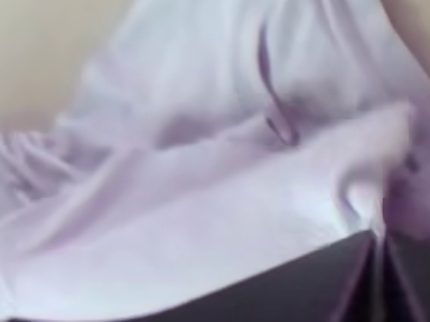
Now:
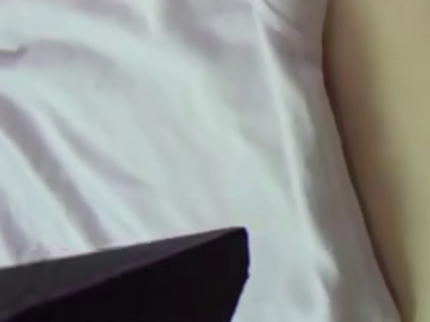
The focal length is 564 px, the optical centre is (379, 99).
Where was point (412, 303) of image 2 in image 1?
out of view
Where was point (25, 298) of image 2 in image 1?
on the gripper
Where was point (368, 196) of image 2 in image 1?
out of view
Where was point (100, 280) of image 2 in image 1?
on the gripper
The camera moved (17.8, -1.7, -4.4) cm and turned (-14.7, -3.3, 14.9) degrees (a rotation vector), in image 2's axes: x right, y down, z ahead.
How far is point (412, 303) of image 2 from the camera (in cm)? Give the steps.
Match in image 1: out of view, so can't triangulate
Estimated depth ~ 24.0 cm
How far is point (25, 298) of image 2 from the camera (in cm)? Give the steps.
Match in image 1: it moves with the camera, so can't triangulate
Estimated depth ~ 5.2 cm
